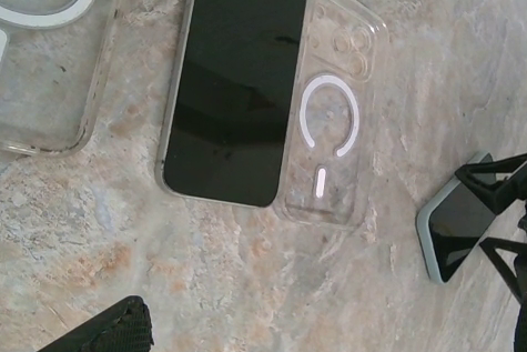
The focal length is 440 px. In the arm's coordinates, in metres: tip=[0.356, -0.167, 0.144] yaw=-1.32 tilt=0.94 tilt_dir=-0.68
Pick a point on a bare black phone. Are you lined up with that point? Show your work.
Bare black phone: pixel (234, 68)
Going straight down, the gripper lands at: (100, 251)
Offset right in the image ≈ 0.063 m
Offset up in the image ≈ 0.090 m
Image right, in the arm's axes = (cos(yaw), sin(yaw)) = (cos(-1.32), sin(-1.32)) = (0.248, -0.969)
Image up, in the arm's axes = (-sin(yaw), cos(yaw)) = (0.969, 0.248)
Move = offset right × image right + offset up × image up = 0.063 × (0.248, -0.969) + 0.090 × (0.969, 0.248) = (0.103, -0.039) m
Goal = tip + move = (0.356, -0.167) + (0.103, -0.039) = (0.459, -0.206) m
Length of the move = √(0.103² + (-0.039)²) = 0.110 m
Lined up (within 0.02 m)? 0.110 ≥ 0.02, so no
